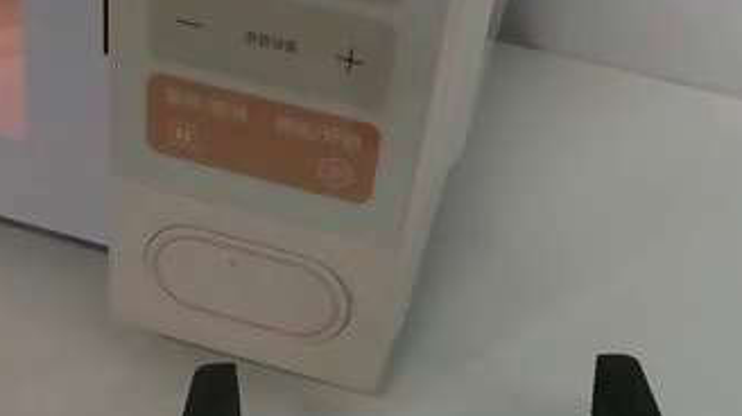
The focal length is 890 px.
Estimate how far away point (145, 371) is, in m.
0.26
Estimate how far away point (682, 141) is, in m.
0.44
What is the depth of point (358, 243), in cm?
22.7
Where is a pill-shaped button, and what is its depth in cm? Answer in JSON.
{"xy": [240, 290], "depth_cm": 24.3}
